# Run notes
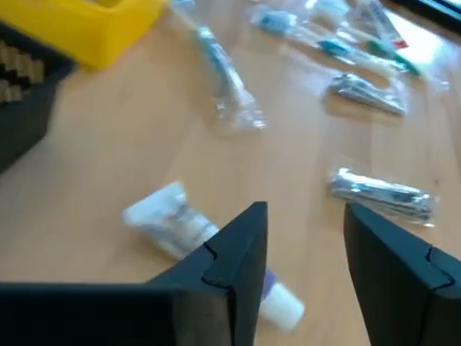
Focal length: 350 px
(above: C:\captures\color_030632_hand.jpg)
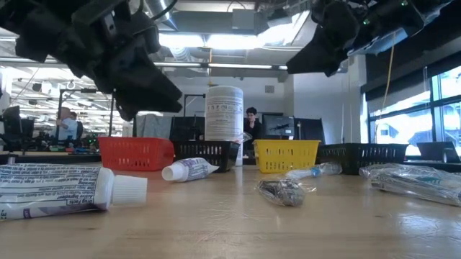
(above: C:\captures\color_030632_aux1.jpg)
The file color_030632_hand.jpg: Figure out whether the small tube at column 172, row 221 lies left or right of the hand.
Left, I think.
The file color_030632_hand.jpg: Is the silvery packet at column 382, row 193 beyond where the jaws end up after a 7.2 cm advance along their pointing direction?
Yep
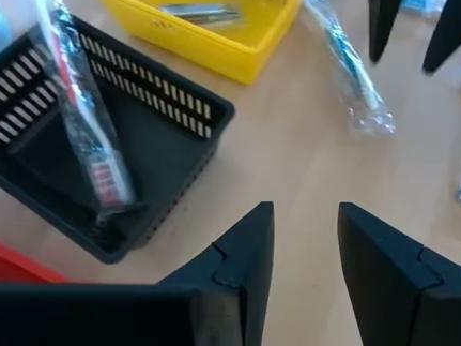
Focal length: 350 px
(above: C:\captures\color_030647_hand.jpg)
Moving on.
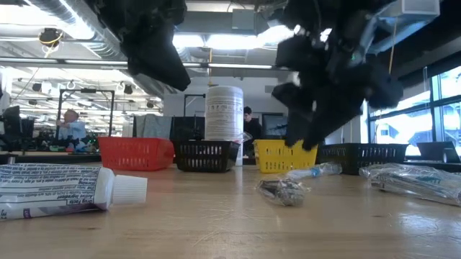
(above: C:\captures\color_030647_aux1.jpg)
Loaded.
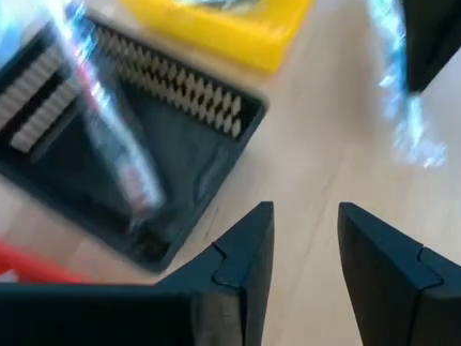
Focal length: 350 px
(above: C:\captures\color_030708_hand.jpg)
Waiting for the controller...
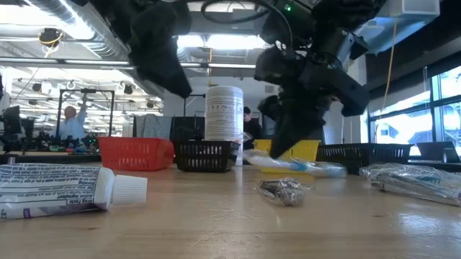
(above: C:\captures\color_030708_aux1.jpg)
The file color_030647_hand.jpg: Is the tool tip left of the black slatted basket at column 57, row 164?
Nope
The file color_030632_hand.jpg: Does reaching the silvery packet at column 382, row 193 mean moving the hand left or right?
The silvery packet at column 382, row 193? right.
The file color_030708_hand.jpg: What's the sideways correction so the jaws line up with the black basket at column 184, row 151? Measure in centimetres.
Approximately 7.3 cm left.
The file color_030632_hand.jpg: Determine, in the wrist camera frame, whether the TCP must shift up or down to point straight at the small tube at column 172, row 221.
Should be down.
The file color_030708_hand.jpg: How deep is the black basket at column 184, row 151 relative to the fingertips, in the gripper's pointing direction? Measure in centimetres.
I'd say 13.4 cm.
